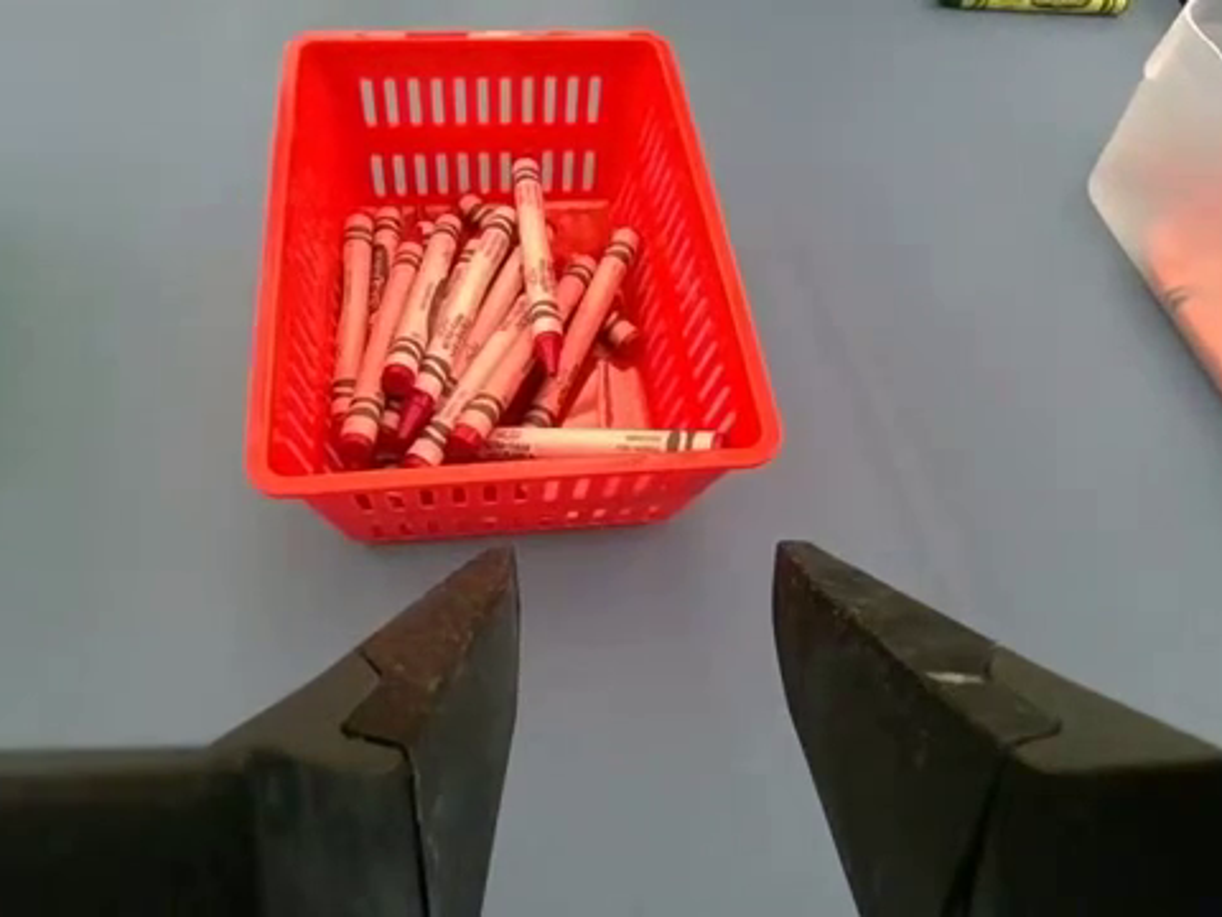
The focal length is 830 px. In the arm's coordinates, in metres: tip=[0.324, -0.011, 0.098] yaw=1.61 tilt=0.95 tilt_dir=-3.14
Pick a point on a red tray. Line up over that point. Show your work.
Red tray: pixel (515, 154)
Going straight down, the gripper lands at: (587, 778)
Error right in the picture ~ -0.025 m
Error up in the picture ~ 0.185 m
Picture right, in the arm's axes = (cos(yaw), sin(yaw)) = (cos(1.61), sin(1.61)) = (-0.039, 0.999)
Picture up, in the arm's axes = (-sin(yaw), cos(yaw)) = (-0.999, -0.039)
Move = error right * picture right + error up * picture up = -0.025 * (-0.039, 0.999) + 0.185 * (-0.999, -0.039) = (-0.184, -0.032) m
New position = tip + move = (0.324, -0.011) + (-0.184, -0.032) = (0.140, -0.043) m
Length of the move = sqrt((-0.184)**2 + (-0.032)**2) = 0.187 m
Lined up before the move (within 0.02 m)? 0.187 >= 0.02, so no
